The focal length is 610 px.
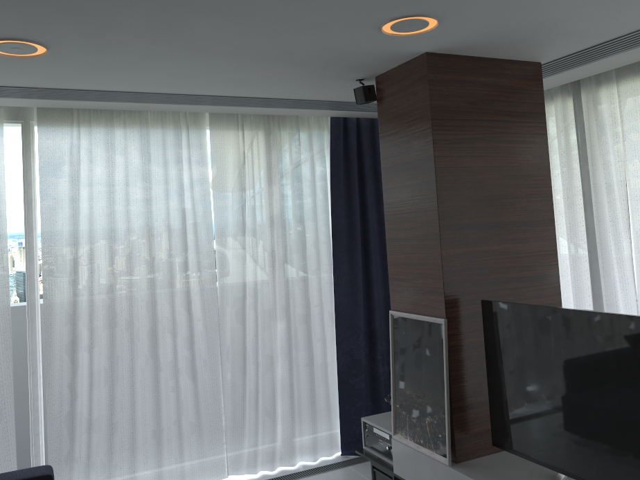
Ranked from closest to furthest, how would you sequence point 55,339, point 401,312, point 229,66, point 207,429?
point 229,66
point 401,312
point 55,339
point 207,429

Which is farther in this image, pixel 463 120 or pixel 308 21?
pixel 463 120

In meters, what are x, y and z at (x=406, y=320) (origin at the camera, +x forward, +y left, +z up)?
(3.38, -0.47, -0.43)

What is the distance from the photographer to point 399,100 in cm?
330

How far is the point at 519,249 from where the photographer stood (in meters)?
3.30

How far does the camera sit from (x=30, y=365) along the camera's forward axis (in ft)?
12.8

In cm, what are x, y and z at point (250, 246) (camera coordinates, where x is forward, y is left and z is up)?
(442, 50, -5)

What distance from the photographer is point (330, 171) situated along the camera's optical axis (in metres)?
4.71

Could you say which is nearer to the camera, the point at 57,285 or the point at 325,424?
the point at 57,285

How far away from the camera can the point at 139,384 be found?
4076mm

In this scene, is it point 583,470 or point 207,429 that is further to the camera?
point 207,429

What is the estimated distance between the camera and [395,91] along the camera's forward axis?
3333 millimetres

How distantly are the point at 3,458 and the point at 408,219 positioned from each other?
280 centimetres

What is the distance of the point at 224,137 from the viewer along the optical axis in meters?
4.33

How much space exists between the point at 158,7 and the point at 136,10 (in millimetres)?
86

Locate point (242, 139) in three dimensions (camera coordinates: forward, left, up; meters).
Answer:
(4.35, 0.56, 0.72)

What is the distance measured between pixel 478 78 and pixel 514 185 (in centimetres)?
61

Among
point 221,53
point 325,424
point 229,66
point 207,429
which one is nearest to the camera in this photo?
point 221,53

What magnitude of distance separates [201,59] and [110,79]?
592 mm

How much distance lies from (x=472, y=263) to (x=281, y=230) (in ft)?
5.70

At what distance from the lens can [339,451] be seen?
15.5ft

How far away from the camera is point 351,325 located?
15.5 feet

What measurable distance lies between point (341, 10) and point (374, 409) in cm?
334
